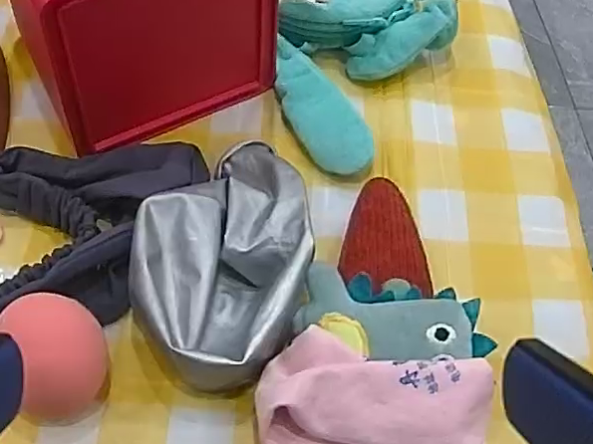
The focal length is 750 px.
Should a rope on the pink sponge ball be pulled leftwards to centre it in the frame? Answer: no
Is the horizontal gap from the pink sponge ball to the right edge bigger than half the image width? Answer: yes
